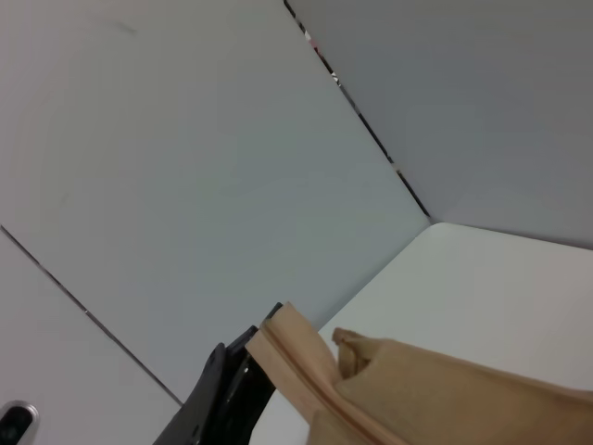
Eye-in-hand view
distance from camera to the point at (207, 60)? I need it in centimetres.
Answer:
65
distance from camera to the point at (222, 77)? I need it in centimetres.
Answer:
65
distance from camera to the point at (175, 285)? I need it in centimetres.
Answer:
68
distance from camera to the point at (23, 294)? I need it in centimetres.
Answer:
62
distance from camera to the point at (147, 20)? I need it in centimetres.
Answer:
62
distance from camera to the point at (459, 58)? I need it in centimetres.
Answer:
48
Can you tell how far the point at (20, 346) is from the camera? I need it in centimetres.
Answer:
63
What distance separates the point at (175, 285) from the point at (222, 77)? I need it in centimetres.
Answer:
25
